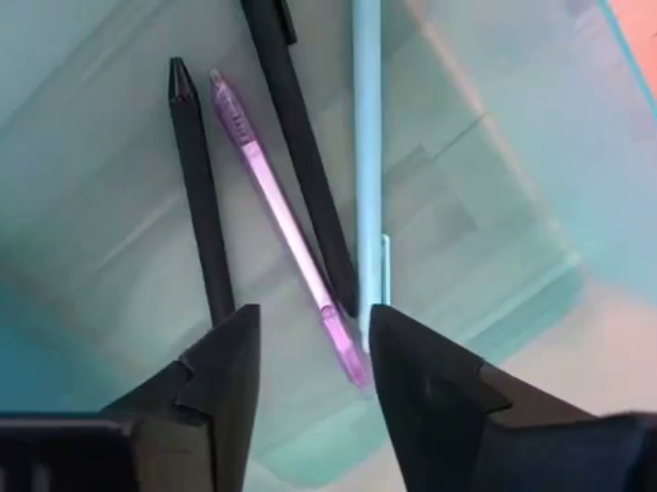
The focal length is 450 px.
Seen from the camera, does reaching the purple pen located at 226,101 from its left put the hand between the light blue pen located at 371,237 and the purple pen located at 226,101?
no
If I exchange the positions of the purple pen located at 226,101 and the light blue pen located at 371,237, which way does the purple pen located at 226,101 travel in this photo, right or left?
right
